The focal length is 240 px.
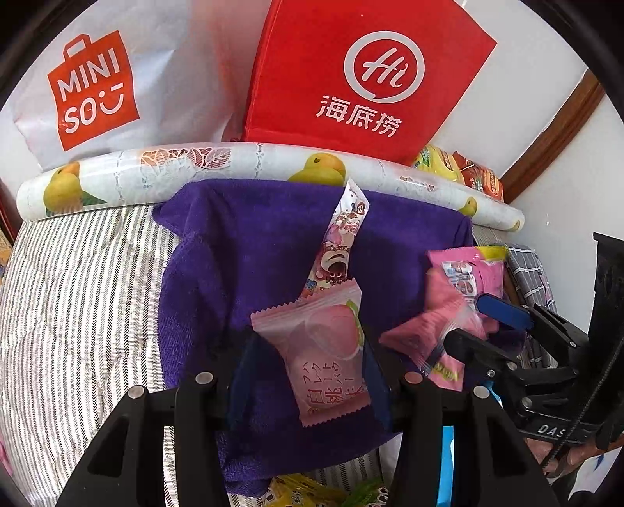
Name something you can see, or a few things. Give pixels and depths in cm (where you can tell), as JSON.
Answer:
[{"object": "fruit-printed roll", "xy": [156, 172], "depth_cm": 15.2}, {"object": "purple towel", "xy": [234, 254], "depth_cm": 18.1}, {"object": "white MINISO bag", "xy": [94, 90]}, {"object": "pale pink peach snack packet", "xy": [328, 374], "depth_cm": 11.1}, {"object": "striped cover", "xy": [78, 293]}, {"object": "red bag", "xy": [371, 70], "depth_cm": 15.9}]

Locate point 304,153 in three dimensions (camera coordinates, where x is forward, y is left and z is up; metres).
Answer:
(0.191, 0.003, 0.102)

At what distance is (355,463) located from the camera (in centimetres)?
13.2

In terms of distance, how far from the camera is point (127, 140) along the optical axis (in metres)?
0.137

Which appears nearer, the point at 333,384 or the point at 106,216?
the point at 333,384

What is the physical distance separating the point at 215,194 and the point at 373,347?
15.6 cm

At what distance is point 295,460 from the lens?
98 millimetres

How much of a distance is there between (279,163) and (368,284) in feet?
0.429

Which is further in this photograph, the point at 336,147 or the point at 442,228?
the point at 442,228

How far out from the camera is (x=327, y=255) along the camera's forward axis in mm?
183

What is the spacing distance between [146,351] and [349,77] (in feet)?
0.927

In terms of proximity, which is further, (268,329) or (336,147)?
(336,147)

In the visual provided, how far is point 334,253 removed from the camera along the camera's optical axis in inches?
7.21

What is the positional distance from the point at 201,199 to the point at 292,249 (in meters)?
0.085

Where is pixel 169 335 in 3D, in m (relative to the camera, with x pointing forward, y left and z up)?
(0.105, 0.071, -0.033)

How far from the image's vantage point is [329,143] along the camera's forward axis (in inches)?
9.36

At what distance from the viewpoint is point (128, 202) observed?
0.165 meters

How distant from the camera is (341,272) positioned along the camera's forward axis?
0.180m
